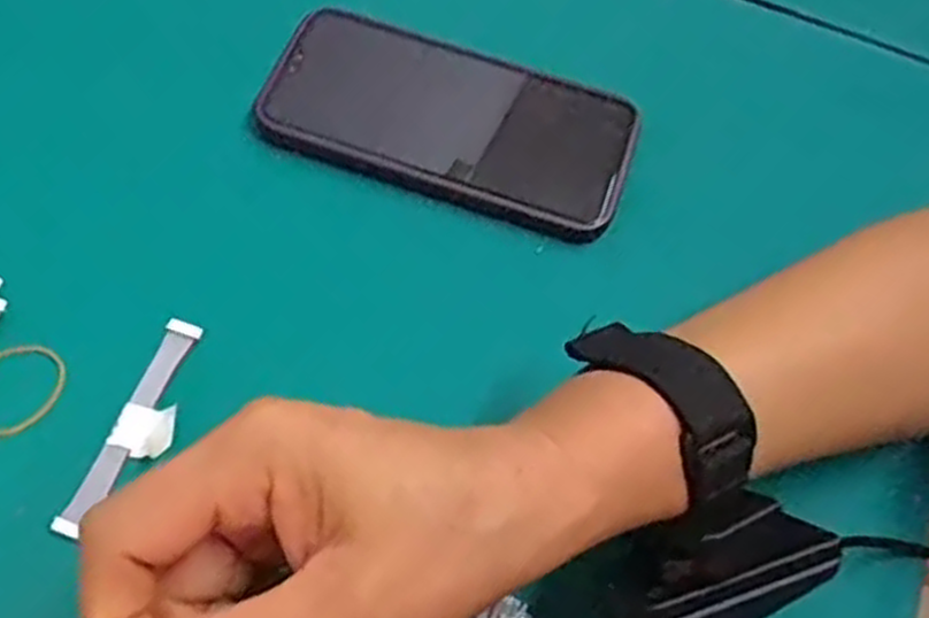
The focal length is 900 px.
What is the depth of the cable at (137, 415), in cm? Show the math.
Opposite edges: (199, 326), (74, 540)
Physical size ~ 9.2 cm
Size in the image = sqrt((199 - 74)**2 + (540 - 326)**2) = 248 px
Distance = focal length * physical size / size in the image = 900 * 9.2 / 248 = 33.4 cm
